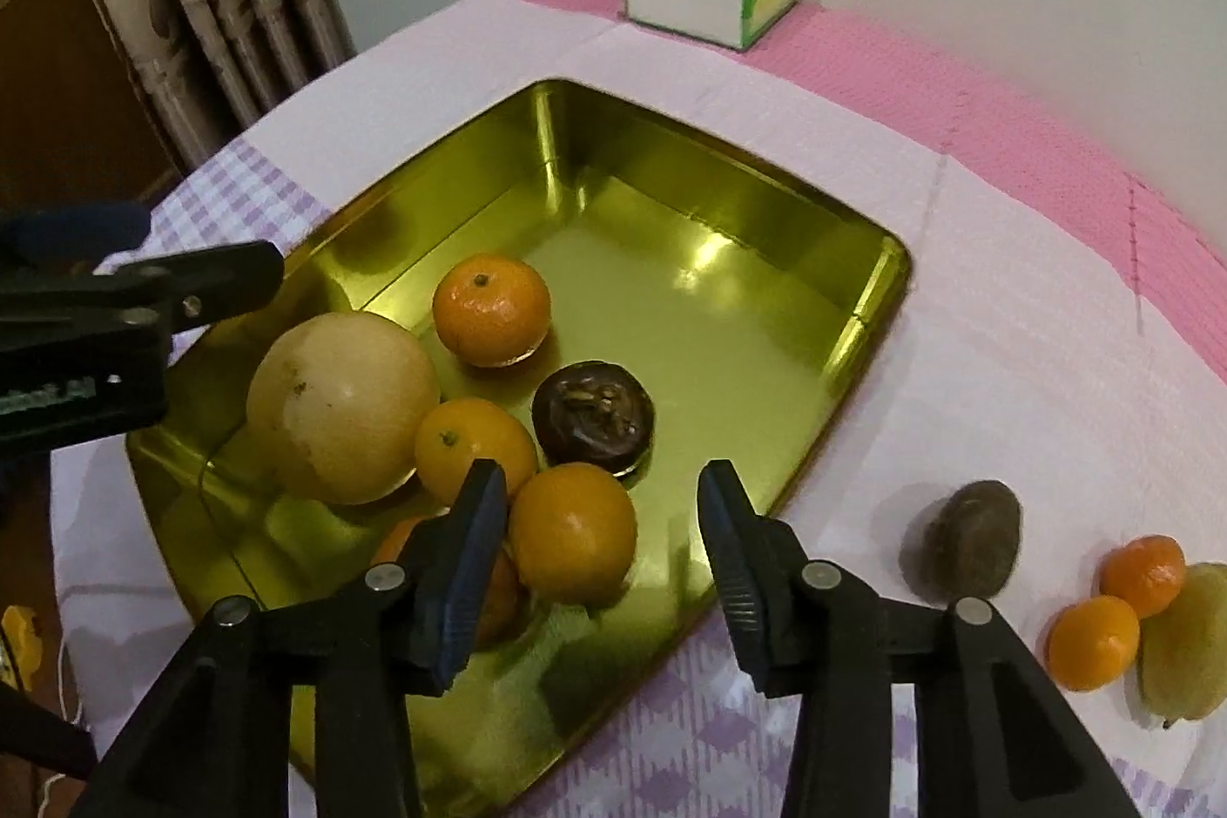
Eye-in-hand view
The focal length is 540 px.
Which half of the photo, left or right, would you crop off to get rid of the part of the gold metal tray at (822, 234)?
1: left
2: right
2

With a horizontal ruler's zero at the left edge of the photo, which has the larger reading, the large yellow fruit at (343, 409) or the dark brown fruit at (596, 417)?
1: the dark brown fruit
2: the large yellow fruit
1

